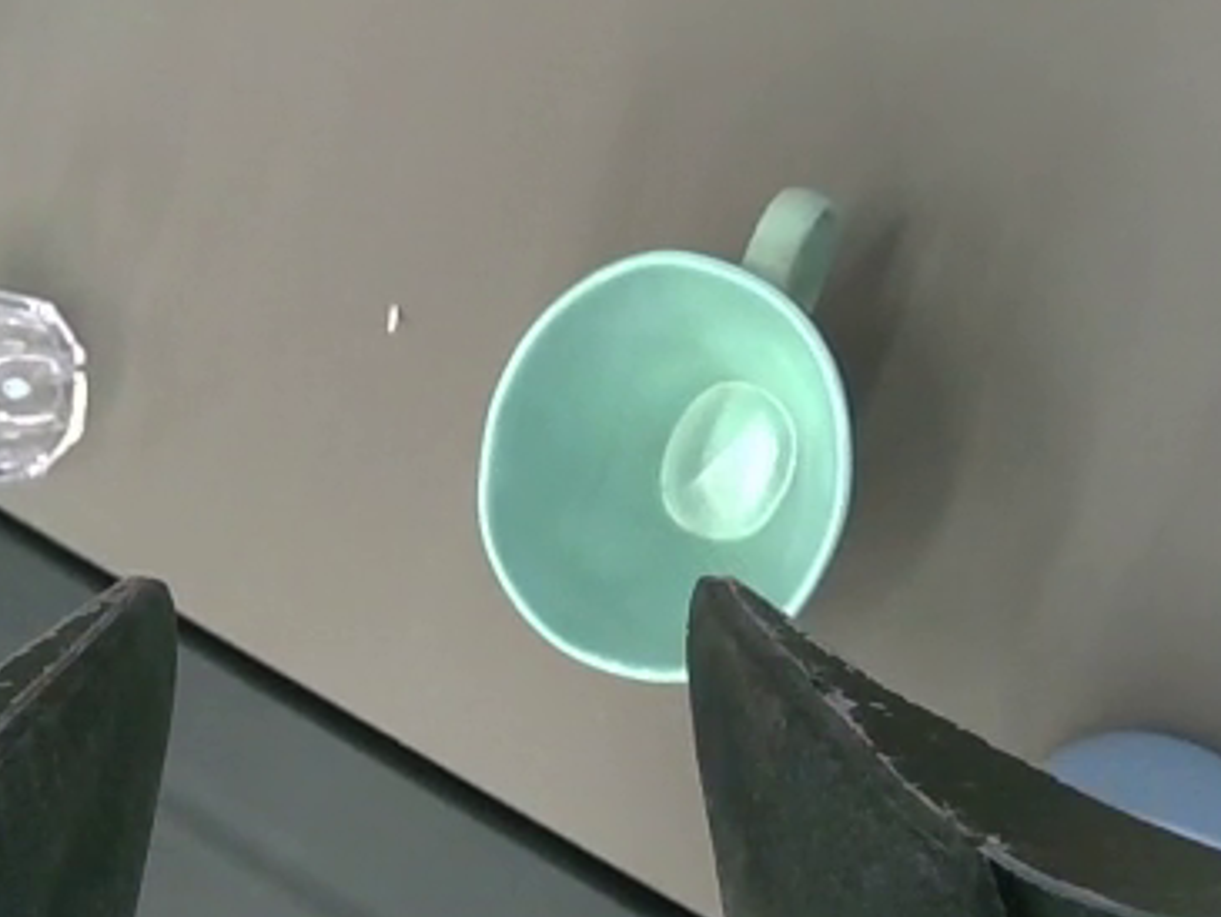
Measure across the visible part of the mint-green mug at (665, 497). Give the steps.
Real size ≈ 9.5 cm
Edge pixels: (652, 253), (676, 681)
Size in pixels = sqrt((676 - 652)^2 + (681 - 253)^2) = 429 px
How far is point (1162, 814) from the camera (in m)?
0.27
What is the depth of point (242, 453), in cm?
42.8
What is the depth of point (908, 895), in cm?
7.8
